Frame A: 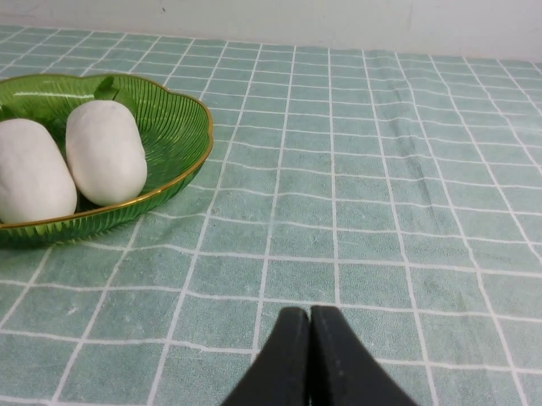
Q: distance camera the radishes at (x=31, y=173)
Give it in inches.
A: About 14 inches
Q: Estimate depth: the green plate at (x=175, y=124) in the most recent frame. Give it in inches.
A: About 19 inches
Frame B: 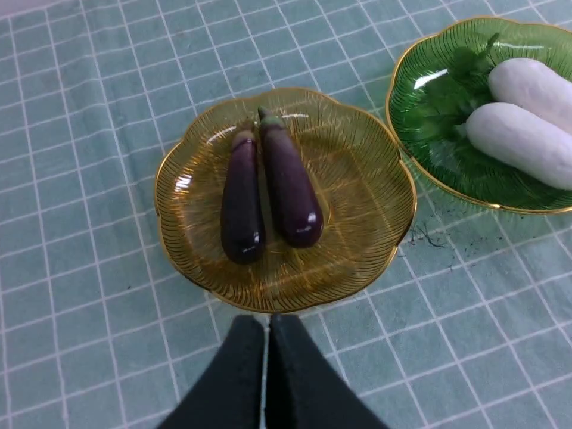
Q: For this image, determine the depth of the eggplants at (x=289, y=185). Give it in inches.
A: About 20 inches
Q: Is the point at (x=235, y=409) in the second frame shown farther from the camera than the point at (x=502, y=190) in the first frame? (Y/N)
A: N
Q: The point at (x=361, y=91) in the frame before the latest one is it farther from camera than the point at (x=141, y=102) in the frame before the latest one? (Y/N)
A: Y
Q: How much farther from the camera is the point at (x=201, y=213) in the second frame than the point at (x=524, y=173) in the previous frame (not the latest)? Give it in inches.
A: 3 inches
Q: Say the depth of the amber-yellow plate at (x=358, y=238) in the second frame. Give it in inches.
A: About 21 inches
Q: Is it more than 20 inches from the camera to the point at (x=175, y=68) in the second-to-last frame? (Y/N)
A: Y
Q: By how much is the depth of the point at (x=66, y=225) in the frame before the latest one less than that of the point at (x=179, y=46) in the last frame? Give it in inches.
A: 14 inches
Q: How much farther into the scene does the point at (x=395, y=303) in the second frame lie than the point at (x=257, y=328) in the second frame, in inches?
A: About 15 inches
